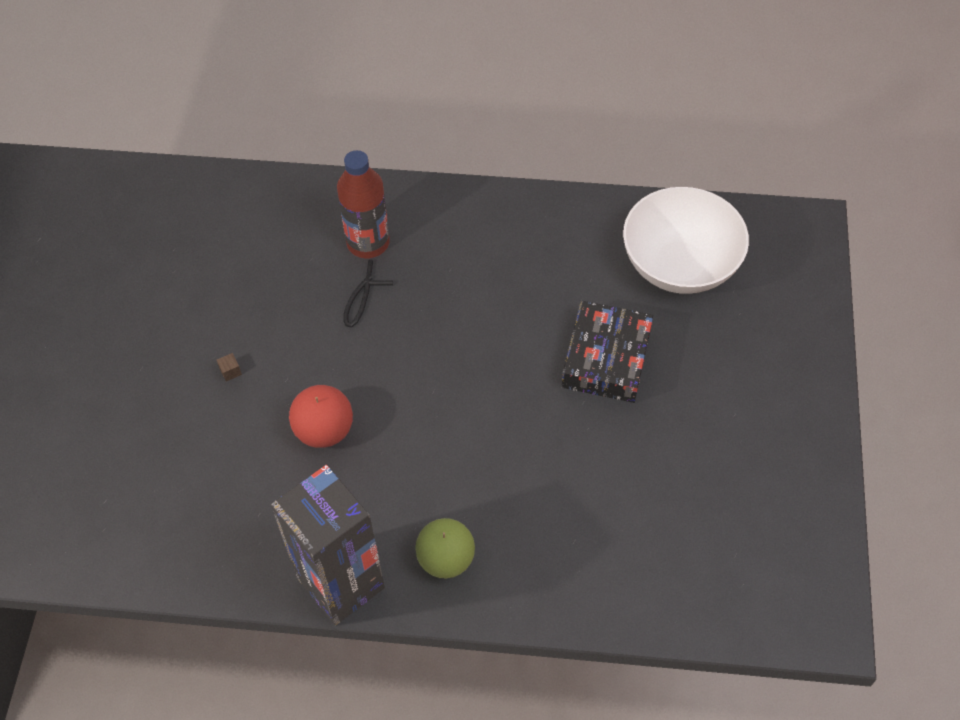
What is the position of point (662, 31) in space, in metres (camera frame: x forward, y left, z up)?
(3.006, -0.428, 0.771)

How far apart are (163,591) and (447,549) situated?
0.335 meters

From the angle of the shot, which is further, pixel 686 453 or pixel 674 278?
pixel 674 278

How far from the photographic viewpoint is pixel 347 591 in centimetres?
140.1

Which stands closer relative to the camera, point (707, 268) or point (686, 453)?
point (686, 453)

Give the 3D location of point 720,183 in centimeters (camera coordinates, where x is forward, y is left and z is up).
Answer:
(276.7, -52.0, 38.1)

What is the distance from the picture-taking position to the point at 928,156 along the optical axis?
9.180 ft

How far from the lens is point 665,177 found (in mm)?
2778

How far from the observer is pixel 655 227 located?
1.714 m

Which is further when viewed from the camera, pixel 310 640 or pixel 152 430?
pixel 310 640

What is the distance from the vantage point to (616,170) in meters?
2.790

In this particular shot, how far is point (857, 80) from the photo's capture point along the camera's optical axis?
9.571 ft

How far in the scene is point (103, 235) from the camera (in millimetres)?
1741

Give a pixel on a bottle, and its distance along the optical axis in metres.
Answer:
(363,207), 1.622 metres

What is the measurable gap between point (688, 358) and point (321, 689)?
3.185ft

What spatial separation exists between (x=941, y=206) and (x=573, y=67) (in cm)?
87.1

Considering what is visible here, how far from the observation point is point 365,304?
1.671 metres

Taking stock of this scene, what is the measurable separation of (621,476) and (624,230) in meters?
0.330
